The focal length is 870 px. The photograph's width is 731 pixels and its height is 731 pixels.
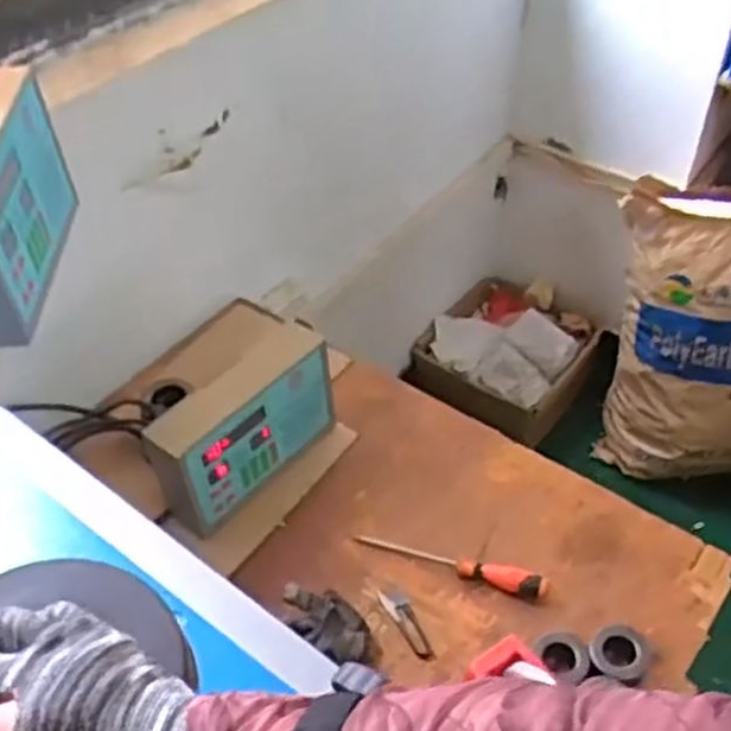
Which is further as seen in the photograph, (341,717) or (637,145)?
(637,145)

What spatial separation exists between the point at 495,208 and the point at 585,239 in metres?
0.202

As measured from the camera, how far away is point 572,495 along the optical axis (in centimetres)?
102.2

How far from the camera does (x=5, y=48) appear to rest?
97.0 cm

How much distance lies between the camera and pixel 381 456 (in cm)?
107.1

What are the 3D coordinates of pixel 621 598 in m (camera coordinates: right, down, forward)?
(0.286, 0.261, 0.943)

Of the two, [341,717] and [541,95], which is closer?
[341,717]

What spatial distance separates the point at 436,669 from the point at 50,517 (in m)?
0.414

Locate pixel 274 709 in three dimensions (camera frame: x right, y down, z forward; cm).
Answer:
(-4.1, 15.7, 39.2)

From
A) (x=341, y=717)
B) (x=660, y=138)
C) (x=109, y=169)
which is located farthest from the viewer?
(x=660, y=138)

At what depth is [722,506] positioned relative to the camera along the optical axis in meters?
1.670

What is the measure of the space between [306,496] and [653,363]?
83.0 cm

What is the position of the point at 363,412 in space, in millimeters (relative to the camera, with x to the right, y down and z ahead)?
(-2, 60, 1107)

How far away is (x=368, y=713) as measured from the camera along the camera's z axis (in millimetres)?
369

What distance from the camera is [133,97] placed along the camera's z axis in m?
1.002

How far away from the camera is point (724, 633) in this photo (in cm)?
157.4

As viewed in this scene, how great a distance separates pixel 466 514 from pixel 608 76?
976 mm

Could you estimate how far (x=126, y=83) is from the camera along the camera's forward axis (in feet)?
3.243

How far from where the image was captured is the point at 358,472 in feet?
3.478

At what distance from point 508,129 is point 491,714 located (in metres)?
1.579

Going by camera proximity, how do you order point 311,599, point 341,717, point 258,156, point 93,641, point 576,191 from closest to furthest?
point 341,717
point 93,641
point 311,599
point 258,156
point 576,191

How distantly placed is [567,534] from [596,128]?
3.131 feet
